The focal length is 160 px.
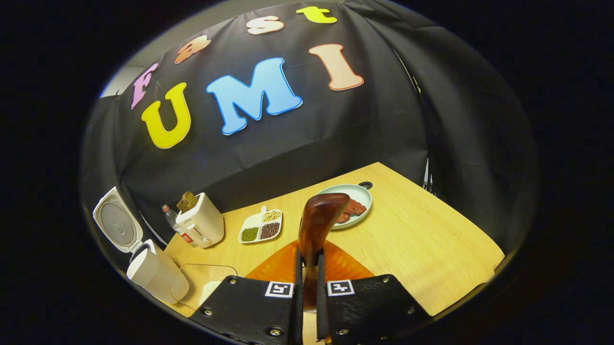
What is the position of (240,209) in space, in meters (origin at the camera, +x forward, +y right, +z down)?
(0.644, -0.310, 0.178)

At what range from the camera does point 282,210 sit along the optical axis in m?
0.54

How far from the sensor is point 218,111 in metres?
0.51

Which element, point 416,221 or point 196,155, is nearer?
point 416,221

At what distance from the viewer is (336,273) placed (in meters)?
0.08

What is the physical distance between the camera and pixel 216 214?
20.65 inches

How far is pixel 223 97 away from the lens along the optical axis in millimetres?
488

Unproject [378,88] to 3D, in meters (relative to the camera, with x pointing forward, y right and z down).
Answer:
(0.511, 0.298, -0.417)

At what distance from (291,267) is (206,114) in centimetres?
69.0

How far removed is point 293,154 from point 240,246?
0.43 meters

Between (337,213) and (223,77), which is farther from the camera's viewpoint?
(223,77)

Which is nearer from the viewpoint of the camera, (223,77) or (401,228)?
(401,228)

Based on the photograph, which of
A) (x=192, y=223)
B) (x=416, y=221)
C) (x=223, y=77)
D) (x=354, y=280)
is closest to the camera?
(x=354, y=280)

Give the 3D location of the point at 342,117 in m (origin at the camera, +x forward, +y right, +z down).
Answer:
(0.563, 0.136, -0.260)

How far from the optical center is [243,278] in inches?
2.45

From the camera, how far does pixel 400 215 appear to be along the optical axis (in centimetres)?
31.9

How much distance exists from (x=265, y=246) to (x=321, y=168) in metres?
0.40

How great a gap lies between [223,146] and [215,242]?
42.6 cm

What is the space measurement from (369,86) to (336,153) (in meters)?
0.37

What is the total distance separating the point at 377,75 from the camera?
0.48 metres

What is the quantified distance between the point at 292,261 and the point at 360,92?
2.197 ft

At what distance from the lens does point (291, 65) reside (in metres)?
0.48

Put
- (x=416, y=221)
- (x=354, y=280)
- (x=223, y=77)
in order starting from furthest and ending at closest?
(x=223, y=77) > (x=416, y=221) > (x=354, y=280)
